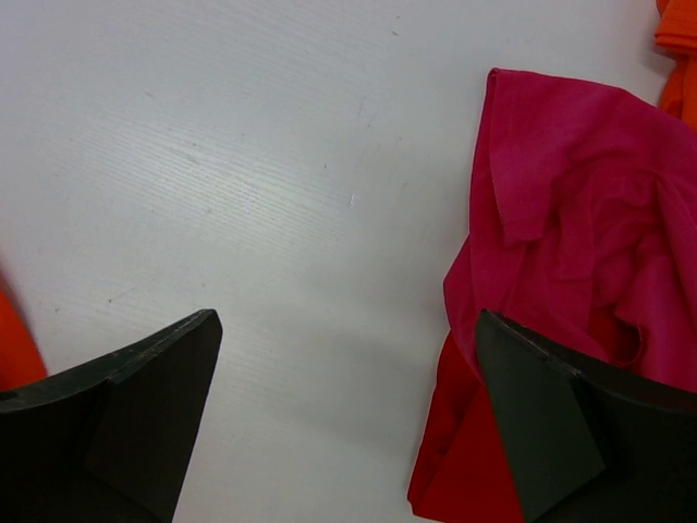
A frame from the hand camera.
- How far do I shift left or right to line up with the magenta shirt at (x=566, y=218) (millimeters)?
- Right 141 millimeters.
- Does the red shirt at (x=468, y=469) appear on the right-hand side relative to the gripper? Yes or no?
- Yes.
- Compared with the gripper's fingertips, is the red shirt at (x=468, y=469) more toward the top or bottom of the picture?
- Bottom.
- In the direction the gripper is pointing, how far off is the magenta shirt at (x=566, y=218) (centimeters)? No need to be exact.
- 12 centimeters.
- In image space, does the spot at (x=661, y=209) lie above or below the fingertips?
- Above.
